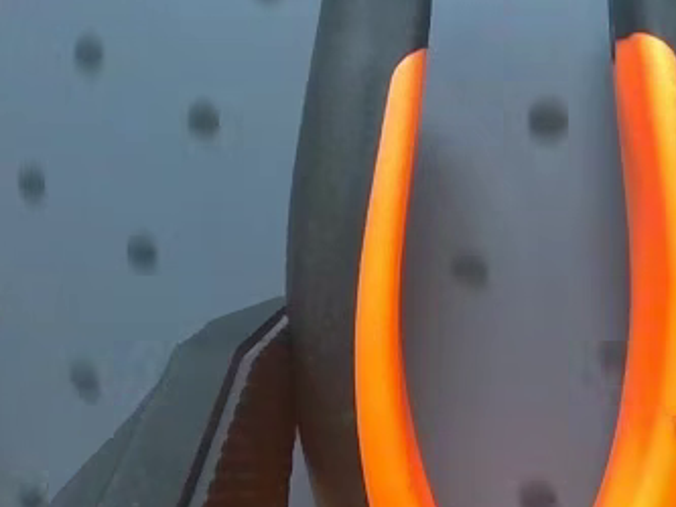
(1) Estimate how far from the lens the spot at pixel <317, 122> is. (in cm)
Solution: 8.7
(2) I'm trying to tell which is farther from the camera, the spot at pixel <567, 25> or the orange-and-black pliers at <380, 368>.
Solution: spot at pixel <567, 25>
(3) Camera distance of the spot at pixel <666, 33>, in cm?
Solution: 8.3
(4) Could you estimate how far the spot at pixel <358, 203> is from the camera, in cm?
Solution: 8.4
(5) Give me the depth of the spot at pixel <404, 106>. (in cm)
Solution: 8.5
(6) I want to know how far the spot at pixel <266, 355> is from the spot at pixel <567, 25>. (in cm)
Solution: 6.7
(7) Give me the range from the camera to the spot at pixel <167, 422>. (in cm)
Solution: 7.3
